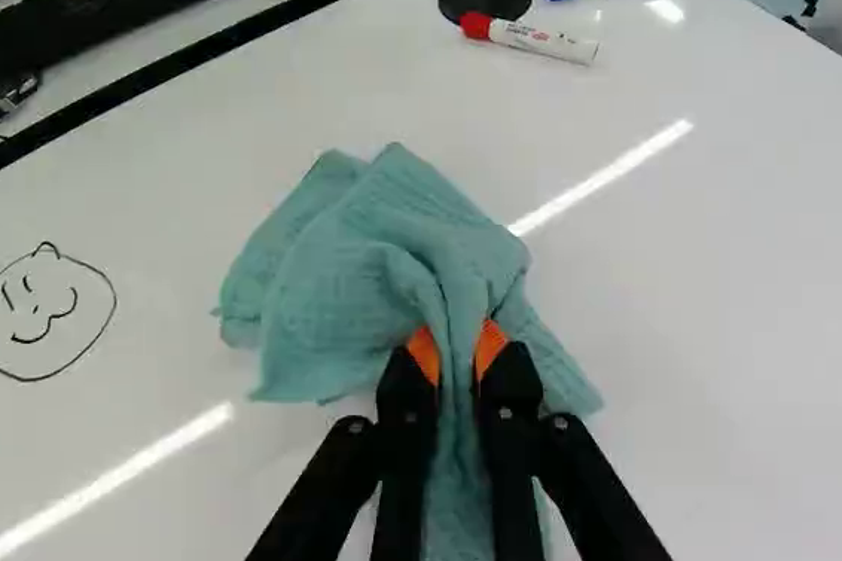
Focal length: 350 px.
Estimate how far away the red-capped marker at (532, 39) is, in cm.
30.5
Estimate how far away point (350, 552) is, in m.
0.170
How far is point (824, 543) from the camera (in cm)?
16.0
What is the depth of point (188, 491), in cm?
18.6
